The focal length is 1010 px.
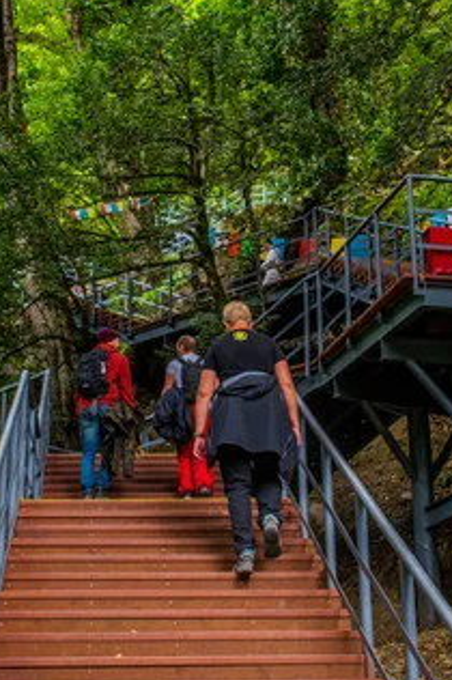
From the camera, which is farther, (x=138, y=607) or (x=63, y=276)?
(x=63, y=276)

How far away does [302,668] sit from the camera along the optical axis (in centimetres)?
571

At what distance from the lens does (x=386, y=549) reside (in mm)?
13932

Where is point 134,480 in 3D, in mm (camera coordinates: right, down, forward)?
(-993, 1534, 11054)

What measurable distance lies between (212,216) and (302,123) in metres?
1.98

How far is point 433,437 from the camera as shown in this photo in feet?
51.7

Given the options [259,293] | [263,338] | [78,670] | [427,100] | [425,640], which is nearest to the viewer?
[78,670]

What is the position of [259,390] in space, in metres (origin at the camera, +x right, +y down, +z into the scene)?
(0.22, 0.33, 6.69)

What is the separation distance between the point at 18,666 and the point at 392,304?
5.31 m

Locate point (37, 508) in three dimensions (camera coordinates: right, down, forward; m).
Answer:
(-1.51, 1.36, 8.19)

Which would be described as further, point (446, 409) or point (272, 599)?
point (446, 409)

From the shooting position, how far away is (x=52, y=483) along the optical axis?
37.1 ft

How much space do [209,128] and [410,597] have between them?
30.0 feet

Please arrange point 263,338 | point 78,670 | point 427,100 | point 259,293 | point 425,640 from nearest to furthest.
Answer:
point 78,670, point 263,338, point 425,640, point 427,100, point 259,293

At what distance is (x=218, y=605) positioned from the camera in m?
6.45

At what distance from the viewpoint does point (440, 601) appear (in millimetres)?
4491

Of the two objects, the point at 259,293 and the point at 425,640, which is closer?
the point at 425,640

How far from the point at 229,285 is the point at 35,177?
490 centimetres

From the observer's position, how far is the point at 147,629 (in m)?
6.17

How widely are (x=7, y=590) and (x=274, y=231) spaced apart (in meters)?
9.30

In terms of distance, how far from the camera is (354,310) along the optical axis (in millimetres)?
14855

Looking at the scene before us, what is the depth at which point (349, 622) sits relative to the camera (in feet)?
20.2

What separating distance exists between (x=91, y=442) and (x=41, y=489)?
1.36 m
